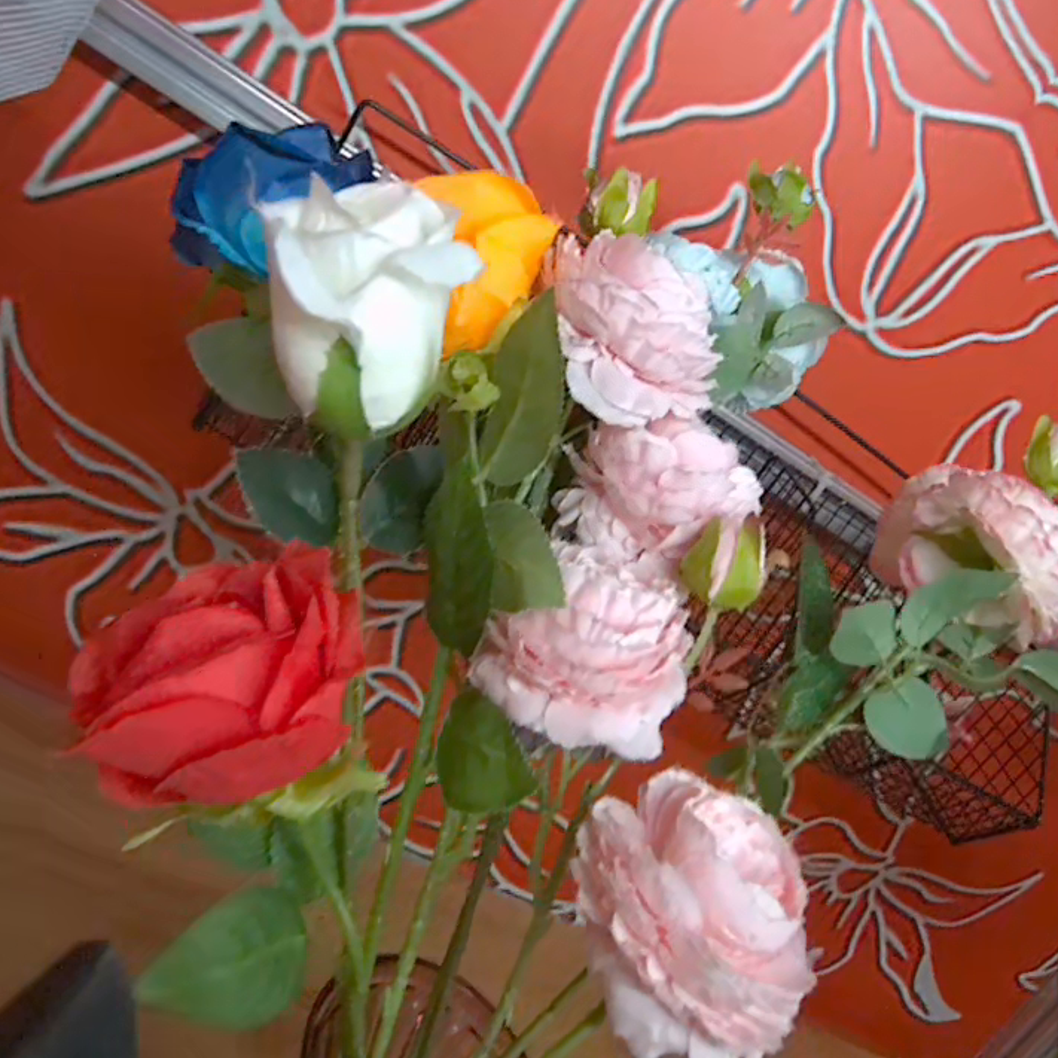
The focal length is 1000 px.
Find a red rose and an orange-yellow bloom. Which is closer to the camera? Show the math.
Red rose: at (216, 677), depth ≈ 24.7 cm
Orange-yellow bloom: at (503, 206), depth ≈ 33.7 cm
Comparison: 24.7 < 33.7
Closer to the camera: red rose
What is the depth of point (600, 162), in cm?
62.3
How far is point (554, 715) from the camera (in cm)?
30.8
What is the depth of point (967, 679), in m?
0.438
